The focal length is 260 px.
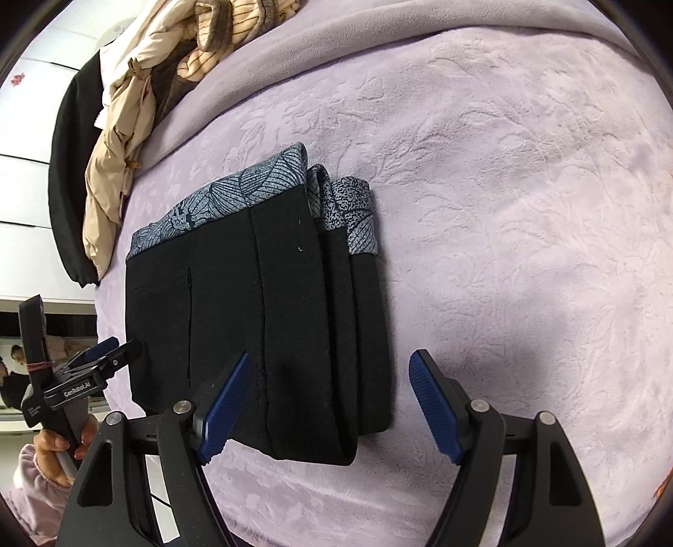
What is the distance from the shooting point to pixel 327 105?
0.584 ft

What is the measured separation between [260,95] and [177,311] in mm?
241

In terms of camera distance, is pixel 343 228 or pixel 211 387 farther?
pixel 343 228

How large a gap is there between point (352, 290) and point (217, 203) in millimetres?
114

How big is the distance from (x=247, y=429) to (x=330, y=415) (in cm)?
5.7

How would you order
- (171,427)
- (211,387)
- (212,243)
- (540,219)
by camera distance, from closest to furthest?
(171,427) → (211,387) → (540,219) → (212,243)

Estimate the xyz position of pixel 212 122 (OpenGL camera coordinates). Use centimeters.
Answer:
(-15.7, 21.4, -26.3)

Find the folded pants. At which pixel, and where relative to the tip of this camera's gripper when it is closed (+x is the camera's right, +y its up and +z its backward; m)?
[261,319], offset (-0.042, 0.016, -0.018)

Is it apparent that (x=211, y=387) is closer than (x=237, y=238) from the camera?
Yes

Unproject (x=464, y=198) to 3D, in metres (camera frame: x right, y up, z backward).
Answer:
(0.082, 0.054, -0.140)

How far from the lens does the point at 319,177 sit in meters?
0.151

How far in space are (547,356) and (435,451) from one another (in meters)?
0.093

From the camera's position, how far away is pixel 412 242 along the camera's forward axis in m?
0.155

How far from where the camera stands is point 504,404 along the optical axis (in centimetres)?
11.9

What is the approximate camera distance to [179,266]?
18.7 cm

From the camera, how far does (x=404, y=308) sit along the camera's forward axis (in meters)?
0.155

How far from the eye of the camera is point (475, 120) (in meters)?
0.130

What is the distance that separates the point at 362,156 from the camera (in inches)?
6.66
